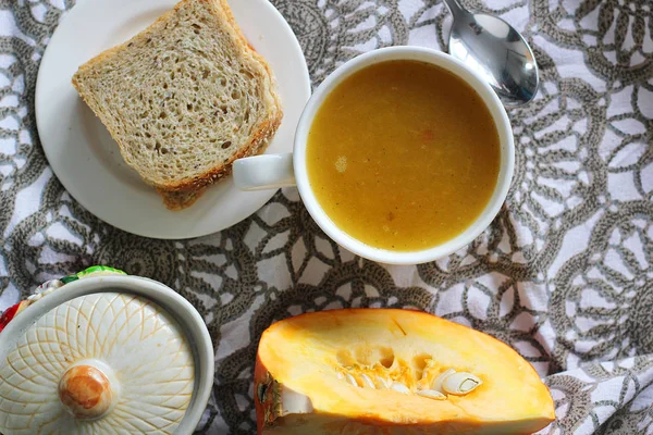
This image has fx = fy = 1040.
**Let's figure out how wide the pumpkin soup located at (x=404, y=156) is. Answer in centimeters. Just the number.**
10.0

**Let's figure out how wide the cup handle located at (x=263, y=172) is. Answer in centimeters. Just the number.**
1.8

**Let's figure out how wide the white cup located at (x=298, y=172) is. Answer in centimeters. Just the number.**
11.0

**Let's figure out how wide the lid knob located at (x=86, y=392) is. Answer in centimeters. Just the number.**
2.8

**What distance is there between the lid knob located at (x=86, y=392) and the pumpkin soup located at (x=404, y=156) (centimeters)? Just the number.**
19.9

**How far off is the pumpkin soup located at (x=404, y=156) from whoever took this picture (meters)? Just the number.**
0.540

